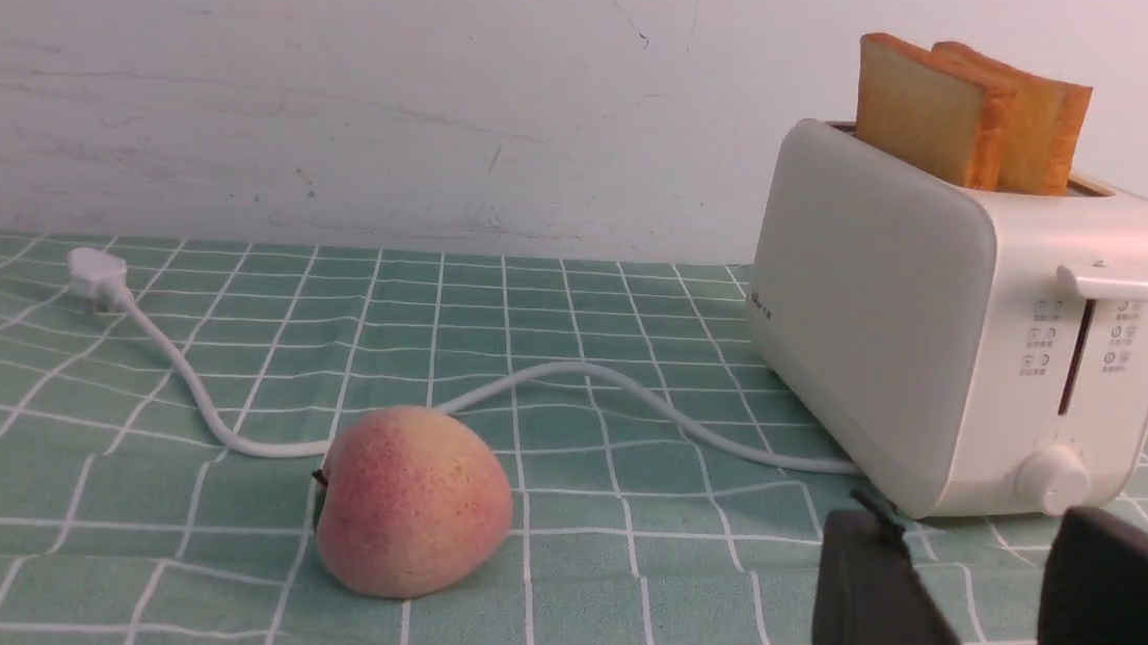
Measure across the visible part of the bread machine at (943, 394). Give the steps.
Real size ≈ 15.3 cm
Edge pixels: (916, 517), (989, 192)
Size in the image = √((989 - 916)² + (517 - 192)²) = 333 px
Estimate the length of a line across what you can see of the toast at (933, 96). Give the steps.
Real size ≈ 5.3 cm
Edge pixels: (911, 164), (948, 56)
Size in the image = √((948 - 911)² + (164 - 56)²) = 114 px
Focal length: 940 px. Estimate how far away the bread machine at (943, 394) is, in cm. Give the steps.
Depth = focal length × real size / size in the image = 940 × 15.3 / 333 = 43.2 cm
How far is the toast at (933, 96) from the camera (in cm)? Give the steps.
Depth = focal length × real size / size in the image = 940 × 5.3 / 114 = 43.7 cm
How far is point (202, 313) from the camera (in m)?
0.556
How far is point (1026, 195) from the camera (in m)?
0.431
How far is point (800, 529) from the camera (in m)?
0.445
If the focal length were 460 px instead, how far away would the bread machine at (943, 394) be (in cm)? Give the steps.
Depth = focal length × real size / size in the image = 460 × 15.3 / 333 = 21.1 cm
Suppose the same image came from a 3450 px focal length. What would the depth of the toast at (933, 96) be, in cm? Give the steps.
Depth = focal length × real size / size in the image = 3450 × 5.3 / 114 = 160.4 cm
